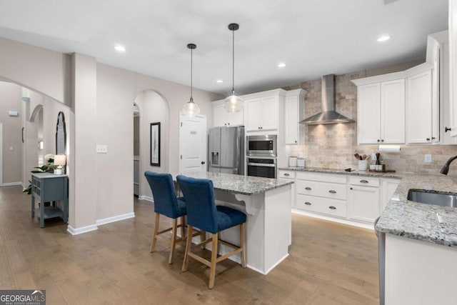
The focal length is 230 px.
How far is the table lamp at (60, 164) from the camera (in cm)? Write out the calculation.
Edge pixels: (58, 154), (58, 174)
True size ≈ 34.7 cm
Size in pixels = 174 - 154 = 20 px
Distance from the camera = focal length · true size / size in pixels = 230 · 34.7 / 20 = 399.1 cm
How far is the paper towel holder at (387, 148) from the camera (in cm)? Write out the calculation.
Edge pixels: (377, 148), (400, 148)
True size ≈ 38.0 cm
Size in pixels = 400 - 377 = 23 px
Distance from the camera = focal length · true size / size in pixels = 230 · 38.0 / 23 = 380.0 cm
